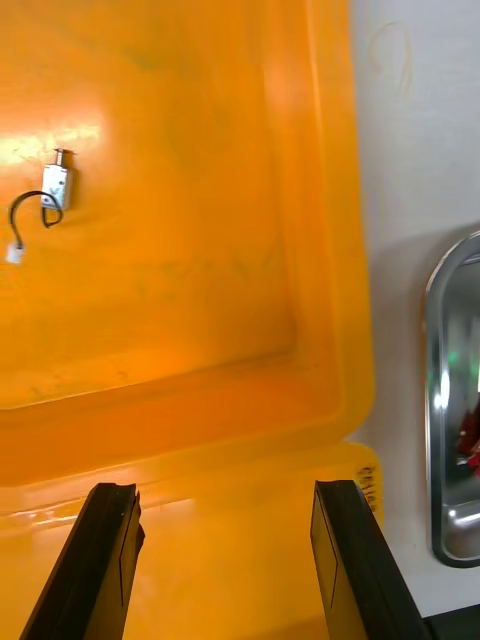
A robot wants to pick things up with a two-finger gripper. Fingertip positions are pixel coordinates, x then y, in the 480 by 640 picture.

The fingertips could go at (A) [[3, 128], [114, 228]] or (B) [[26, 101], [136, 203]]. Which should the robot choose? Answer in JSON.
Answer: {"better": "A", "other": "slips"}

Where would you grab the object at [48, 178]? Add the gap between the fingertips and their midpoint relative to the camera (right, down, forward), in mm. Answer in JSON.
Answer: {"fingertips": [[25, 171], [95, 187]], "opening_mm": 34, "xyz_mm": [-85, -65, 195]}

